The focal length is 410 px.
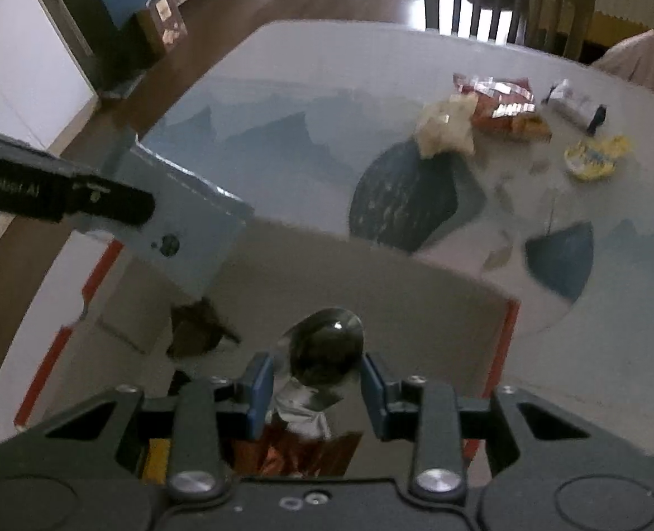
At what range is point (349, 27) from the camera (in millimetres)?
572

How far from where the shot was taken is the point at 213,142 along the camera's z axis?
0.474 m

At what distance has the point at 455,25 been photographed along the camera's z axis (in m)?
0.941

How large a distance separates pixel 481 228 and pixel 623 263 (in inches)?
5.88

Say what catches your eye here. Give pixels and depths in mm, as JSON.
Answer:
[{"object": "white bar", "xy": [573, 99], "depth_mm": 414}, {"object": "cardboard box", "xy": [383, 286], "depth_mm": 272}, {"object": "red bag", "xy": [503, 105], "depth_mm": 399}, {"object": "shiny dark foil-wrapped snack", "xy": [324, 346], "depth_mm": 139}, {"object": "pale bag", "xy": [444, 130], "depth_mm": 389}, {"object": "yellow packet", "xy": [595, 155], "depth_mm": 376}]

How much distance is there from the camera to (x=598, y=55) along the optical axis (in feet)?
4.750

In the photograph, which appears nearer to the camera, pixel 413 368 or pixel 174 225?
pixel 174 225

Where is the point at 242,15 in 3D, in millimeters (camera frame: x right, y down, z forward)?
(-509, -1534, 2185)

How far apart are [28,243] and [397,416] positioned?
1.918m

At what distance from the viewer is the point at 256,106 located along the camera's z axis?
0.497 meters

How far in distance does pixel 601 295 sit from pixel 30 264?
6.077 feet

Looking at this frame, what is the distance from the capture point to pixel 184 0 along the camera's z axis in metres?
2.073

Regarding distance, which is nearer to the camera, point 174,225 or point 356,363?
point 356,363

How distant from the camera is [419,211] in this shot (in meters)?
0.383

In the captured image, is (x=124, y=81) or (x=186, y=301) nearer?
(x=186, y=301)

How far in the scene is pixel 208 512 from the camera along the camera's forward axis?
49 millimetres

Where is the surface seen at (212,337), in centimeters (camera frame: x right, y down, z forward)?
(-9.3, 5.9, 32.8)

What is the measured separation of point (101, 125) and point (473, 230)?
2.017 m
